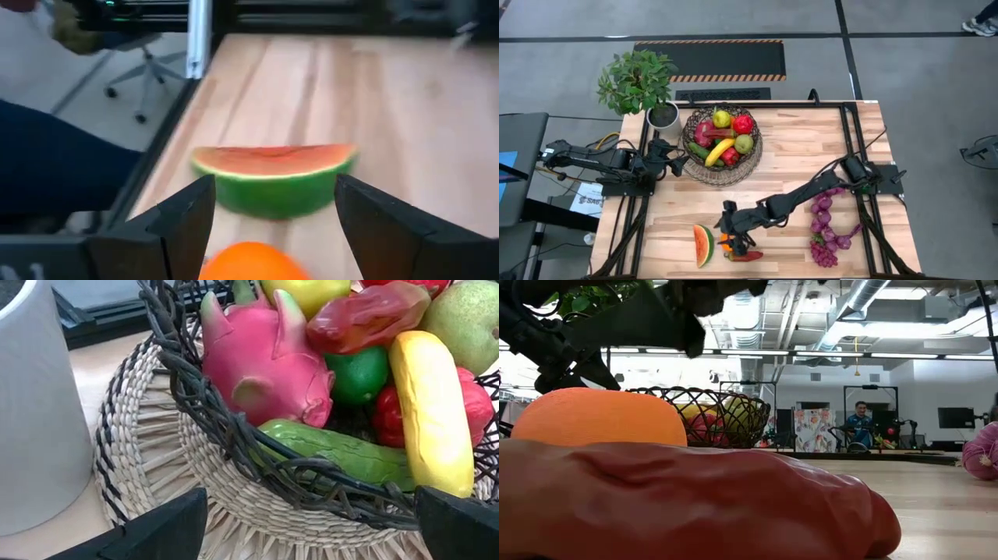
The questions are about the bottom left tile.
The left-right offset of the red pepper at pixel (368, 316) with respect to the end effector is 4cm right.
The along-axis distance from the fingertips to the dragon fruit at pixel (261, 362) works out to 9cm.
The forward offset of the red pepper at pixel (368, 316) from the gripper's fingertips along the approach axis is 12cm.
